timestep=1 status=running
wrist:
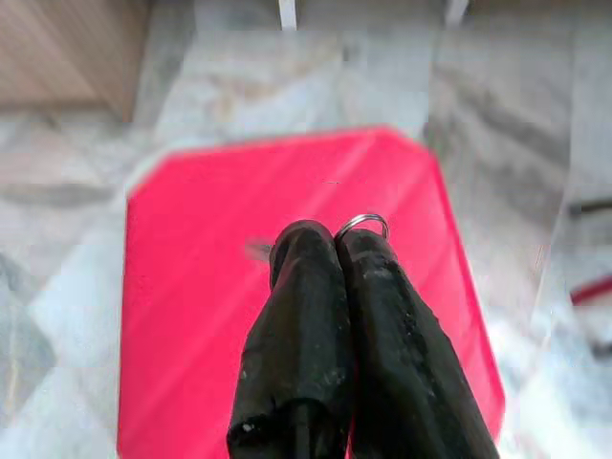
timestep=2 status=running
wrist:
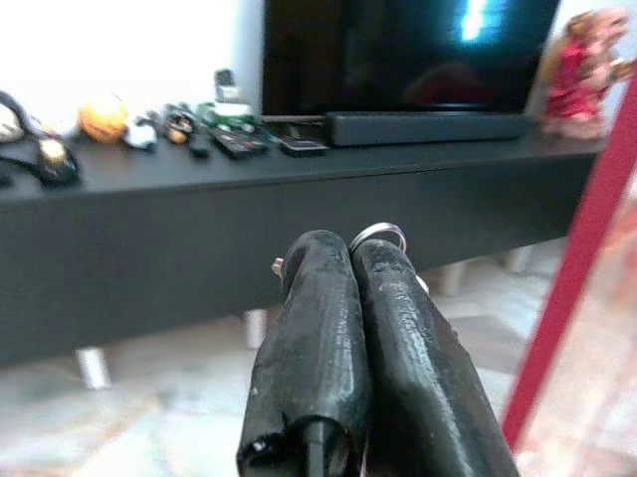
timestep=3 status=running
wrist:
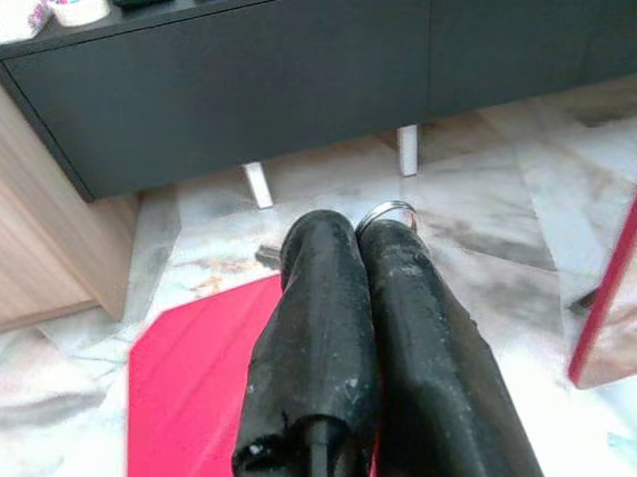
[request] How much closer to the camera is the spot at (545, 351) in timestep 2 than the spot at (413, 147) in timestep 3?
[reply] 84.7 cm.
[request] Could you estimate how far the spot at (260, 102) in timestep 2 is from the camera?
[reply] 98.9 cm.
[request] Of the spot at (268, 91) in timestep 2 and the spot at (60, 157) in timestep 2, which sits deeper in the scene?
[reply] The spot at (268, 91) in timestep 2.
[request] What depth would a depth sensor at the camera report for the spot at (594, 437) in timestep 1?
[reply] 60.8 cm.
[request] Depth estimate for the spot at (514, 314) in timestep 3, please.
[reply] 87.0 cm.
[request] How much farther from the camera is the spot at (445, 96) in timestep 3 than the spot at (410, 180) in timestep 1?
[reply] 63.6 cm.
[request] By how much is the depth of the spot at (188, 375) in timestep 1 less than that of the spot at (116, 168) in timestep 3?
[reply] 64.1 cm.
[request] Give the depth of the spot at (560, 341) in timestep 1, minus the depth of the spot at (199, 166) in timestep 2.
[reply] -15.4 cm.
